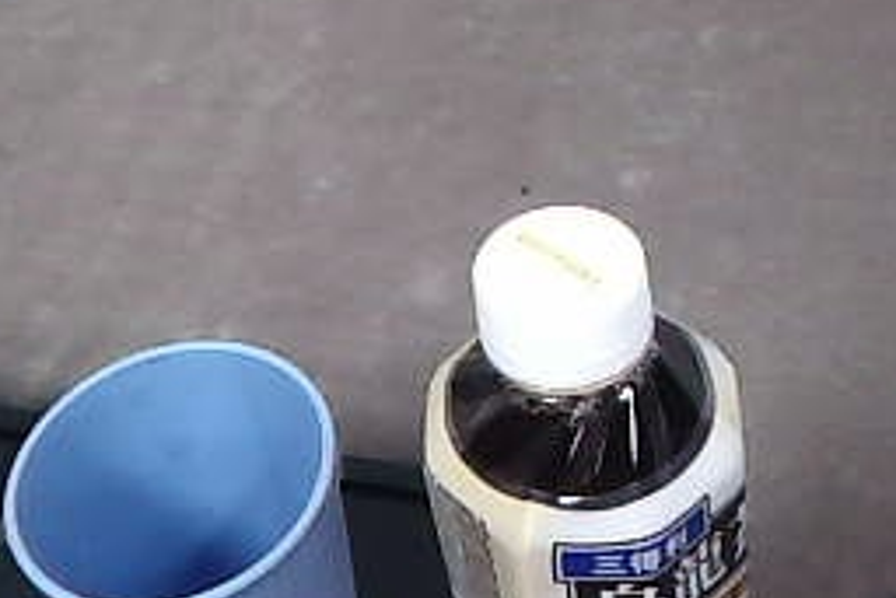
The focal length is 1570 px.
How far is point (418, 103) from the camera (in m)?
0.626
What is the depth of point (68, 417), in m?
0.406
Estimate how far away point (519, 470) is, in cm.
28.4
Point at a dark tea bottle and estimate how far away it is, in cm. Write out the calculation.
Location: (582, 438)
Edge pixels: (448, 571), (742, 555)
Apparent size = √((742 − 448)² + (571 − 555)²) = 294 px
Real size ≈ 5.6 cm
Distance = focal length × real size ÷ apparent size = 1570 × 5.6 ÷ 294 = 29.9 cm
